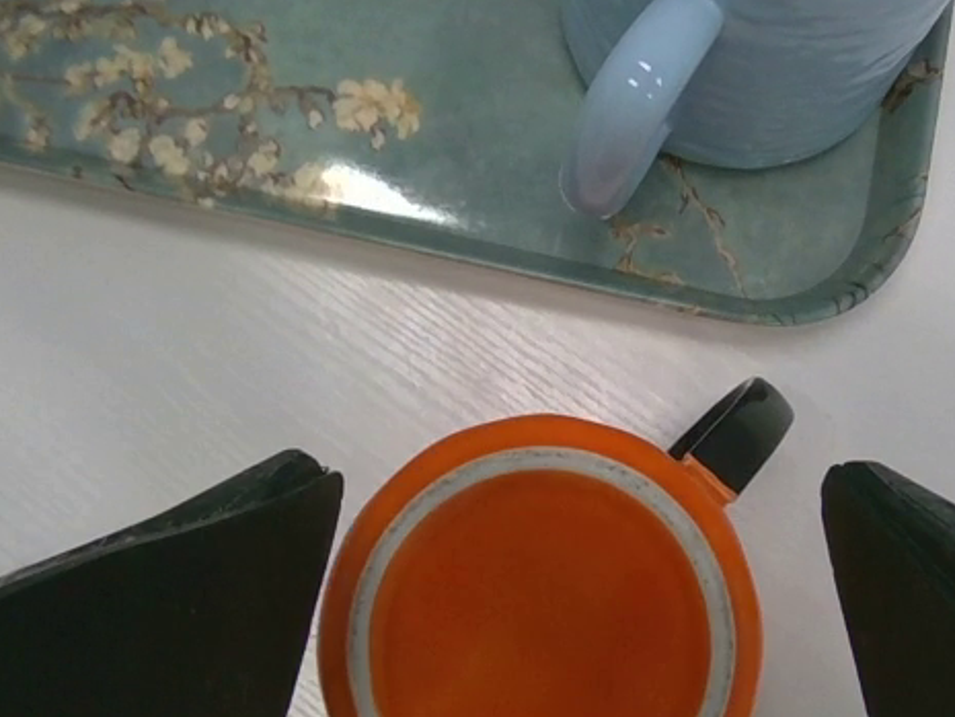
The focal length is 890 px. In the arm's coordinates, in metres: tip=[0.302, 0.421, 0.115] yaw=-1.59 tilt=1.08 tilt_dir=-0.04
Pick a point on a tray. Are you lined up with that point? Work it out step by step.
Tray: pixel (251, 44)
Spot straight below the gripper: (575, 478)
Offset right in the picture ≈ -0.094 m
Offset up in the picture ≈ 0.129 m
Picture right, in the arm's axes = (cos(yaw), sin(yaw)) = (cos(-1.59), sin(-1.59)) = (-0.019, -1.000)
Picture up, in the arm's axes = (-sin(yaw), cos(yaw)) = (1.000, -0.019)
Move = offset right * picture right + offset up * picture up = -0.094 * (-0.019, -1.000) + 0.129 * (1.000, -0.019) = (0.131, 0.092) m
New position = tip + move = (0.302, 0.421) + (0.131, 0.092) = (0.433, 0.513) m
Distance to move = sqrt(0.131^2 + 0.092^2) = 0.160 m
Lined up (within 0.02 m)? 0.160 >= 0.02, so no
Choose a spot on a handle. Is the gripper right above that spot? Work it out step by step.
Handle: pixel (656, 54)
Spot straight below the gripper: (575, 478)
Offset right in the picture ≈ 0.015 m
Offset up in the picture ≈ 0.086 m
Picture right, in the arm's axes = (cos(yaw), sin(yaw)) = (cos(-1.59), sin(-1.59)) = (-0.019, -1.000)
Picture up, in the arm's axes = (-sin(yaw), cos(yaw)) = (1.000, -0.019)
Move = offset right * picture right + offset up * picture up = 0.015 * (-0.019, -1.000) + 0.086 * (1.000, -0.019) = (0.086, -0.017) m
New position = tip + move = (0.302, 0.421) + (0.086, -0.017) = (0.388, 0.404) m
Distance to move = sqrt(0.086^2 + (-0.017)^2) = 0.088 m
Lined up (within 0.02 m)? 0.088 >= 0.02, so no
